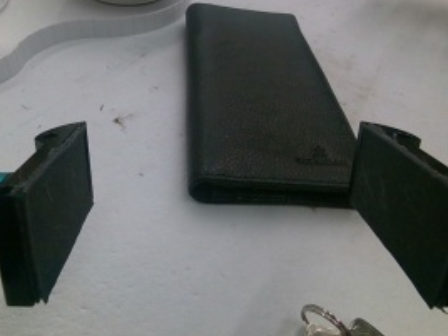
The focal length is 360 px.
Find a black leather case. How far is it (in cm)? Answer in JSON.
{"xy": [271, 136], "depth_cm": 19.4}
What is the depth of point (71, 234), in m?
0.089
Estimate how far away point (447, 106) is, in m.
0.263
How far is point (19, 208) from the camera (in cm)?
6.9
